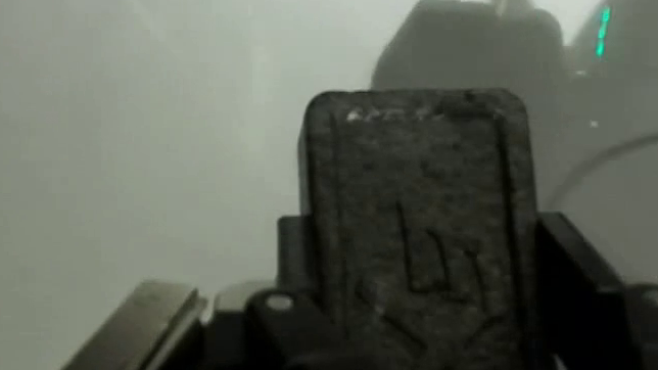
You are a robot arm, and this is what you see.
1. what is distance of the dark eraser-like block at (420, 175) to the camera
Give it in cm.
16.3
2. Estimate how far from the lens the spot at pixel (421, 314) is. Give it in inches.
5.9
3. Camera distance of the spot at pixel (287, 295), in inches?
4.9
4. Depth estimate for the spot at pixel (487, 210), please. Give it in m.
0.161
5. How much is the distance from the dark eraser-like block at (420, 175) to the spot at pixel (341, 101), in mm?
24
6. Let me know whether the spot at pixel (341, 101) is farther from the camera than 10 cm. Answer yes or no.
Yes
